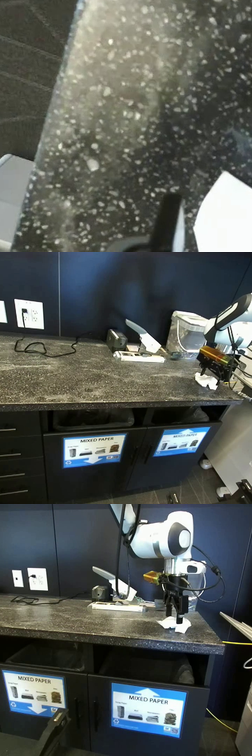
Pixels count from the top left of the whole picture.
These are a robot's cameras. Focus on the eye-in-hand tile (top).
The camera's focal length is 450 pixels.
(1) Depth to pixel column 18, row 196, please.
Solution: 39.1 inches
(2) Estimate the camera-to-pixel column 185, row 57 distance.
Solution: 6.9 inches
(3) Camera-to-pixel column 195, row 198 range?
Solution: 7.7 inches
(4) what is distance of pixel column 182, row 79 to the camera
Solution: 7.0 inches
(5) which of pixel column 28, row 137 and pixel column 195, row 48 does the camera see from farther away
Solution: Pixel column 28, row 137
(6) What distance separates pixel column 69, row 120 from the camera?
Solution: 7.6 inches
